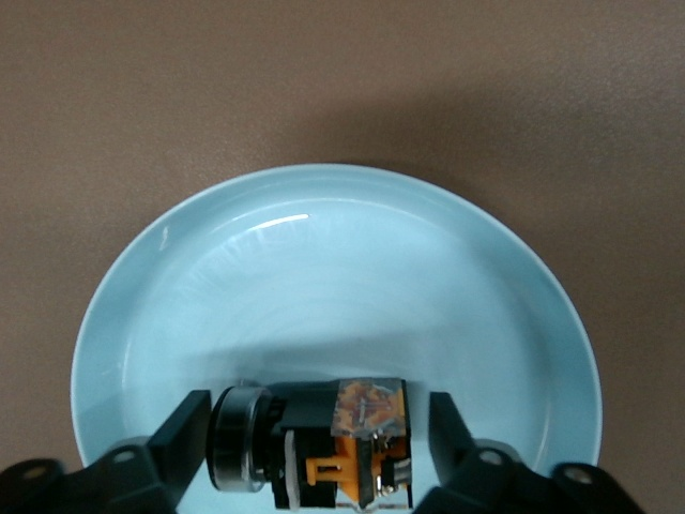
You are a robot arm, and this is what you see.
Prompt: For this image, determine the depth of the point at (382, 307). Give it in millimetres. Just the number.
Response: 148

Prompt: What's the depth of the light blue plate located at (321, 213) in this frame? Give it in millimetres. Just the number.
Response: 138

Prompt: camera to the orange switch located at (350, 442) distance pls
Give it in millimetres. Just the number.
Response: 129

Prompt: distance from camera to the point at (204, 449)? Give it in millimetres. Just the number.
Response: 145

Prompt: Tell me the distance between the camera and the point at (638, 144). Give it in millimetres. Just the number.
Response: 137

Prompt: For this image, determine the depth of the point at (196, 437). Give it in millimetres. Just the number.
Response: 140

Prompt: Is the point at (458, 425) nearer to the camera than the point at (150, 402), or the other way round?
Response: point at (458, 425)

